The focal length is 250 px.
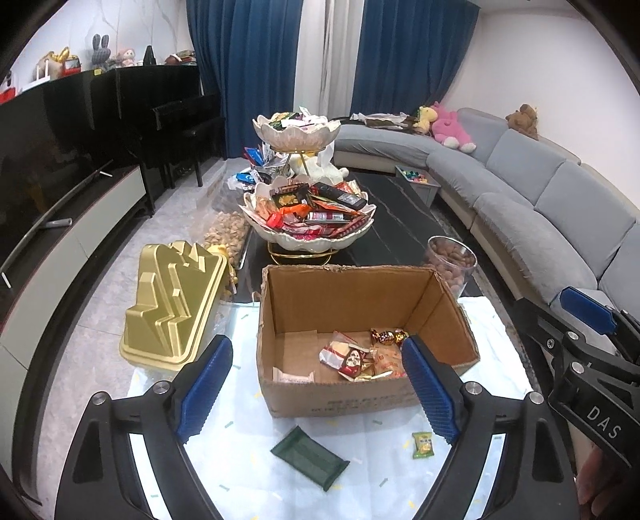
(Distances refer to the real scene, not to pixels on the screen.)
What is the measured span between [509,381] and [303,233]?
505mm

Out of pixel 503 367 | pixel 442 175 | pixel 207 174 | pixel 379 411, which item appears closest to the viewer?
pixel 379 411

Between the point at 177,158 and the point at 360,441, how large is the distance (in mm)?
2068

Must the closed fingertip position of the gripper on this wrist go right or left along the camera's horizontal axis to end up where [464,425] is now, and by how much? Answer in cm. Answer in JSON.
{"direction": "right", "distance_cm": 4.6}

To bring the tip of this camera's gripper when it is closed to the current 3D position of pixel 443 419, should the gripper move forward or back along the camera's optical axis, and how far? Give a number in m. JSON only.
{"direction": "back", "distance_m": 0.065}

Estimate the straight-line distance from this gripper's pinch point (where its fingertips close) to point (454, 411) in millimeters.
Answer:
83

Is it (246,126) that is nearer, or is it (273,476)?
(273,476)

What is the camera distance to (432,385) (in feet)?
0.256

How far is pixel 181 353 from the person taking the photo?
0.245 m

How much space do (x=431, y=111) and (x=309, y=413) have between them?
8.789 ft

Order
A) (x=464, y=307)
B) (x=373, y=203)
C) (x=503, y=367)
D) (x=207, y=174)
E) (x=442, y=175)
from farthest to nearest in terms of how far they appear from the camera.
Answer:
(x=207, y=174)
(x=442, y=175)
(x=373, y=203)
(x=464, y=307)
(x=503, y=367)

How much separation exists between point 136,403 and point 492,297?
1.399 metres

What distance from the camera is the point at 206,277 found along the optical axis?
327 mm

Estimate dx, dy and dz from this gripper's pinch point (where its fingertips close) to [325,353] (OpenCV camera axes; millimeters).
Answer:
(13, 90, 230)

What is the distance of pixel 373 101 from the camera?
79.59 inches

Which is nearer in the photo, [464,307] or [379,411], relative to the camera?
[379,411]

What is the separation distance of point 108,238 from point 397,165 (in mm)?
2012

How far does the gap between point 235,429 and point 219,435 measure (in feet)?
0.083

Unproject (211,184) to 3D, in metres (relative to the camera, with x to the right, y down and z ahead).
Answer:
(-0.217, -0.179, 0.449)

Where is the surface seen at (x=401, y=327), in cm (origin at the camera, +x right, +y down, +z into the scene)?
(14.8, 9.8, 40.6)

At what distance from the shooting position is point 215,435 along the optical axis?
0.866 feet

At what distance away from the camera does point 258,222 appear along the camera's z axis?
43.8 cm

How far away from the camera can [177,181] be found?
6.012 ft

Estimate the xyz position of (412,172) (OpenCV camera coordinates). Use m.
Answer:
(0.733, -0.769, 1.690)

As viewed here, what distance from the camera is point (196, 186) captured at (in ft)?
5.816

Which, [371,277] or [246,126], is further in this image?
[246,126]

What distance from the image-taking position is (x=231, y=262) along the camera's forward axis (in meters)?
0.499
